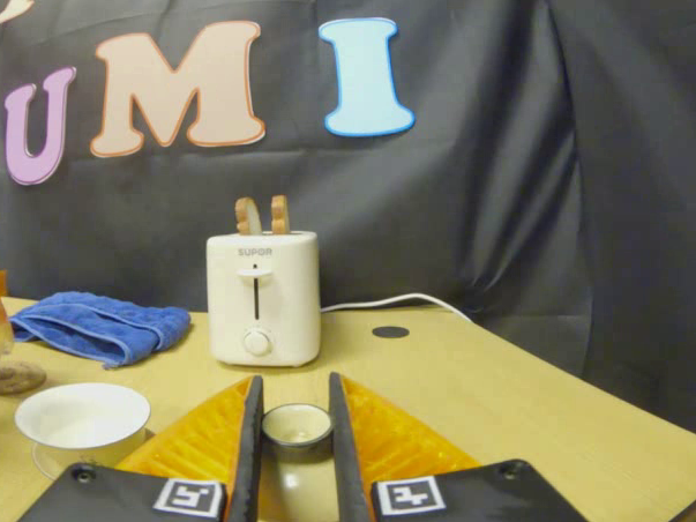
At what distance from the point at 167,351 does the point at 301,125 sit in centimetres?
50.8

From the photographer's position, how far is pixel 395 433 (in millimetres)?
106

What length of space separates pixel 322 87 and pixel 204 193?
0.331m

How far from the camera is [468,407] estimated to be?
298mm

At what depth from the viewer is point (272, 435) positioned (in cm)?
11.8

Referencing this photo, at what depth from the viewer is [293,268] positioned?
0.407 meters

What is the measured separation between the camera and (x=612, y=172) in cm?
50.7

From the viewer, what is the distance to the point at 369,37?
2.102 ft

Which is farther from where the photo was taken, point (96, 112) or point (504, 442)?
point (96, 112)

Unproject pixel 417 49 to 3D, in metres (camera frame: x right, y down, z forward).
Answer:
(0.158, -0.484, 0.640)

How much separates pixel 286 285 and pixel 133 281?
0.451 meters

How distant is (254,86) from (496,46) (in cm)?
50.2

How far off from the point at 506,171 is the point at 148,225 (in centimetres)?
69.1

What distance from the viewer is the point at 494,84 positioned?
595 millimetres

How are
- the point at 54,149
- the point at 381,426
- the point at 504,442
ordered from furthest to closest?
the point at 54,149 > the point at 504,442 > the point at 381,426

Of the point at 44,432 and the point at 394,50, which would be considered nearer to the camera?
the point at 44,432

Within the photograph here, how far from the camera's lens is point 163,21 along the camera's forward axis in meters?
0.593

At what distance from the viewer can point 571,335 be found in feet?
1.964

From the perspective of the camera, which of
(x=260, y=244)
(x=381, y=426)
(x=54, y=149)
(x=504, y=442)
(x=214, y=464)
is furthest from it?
(x=54, y=149)

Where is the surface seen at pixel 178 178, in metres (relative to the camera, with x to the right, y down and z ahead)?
(-0.327, -0.179, 0.650)

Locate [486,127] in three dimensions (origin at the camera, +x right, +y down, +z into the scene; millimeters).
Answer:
(262, -269, 612)

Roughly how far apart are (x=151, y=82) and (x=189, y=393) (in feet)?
2.238

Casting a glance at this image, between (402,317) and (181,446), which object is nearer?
(181,446)
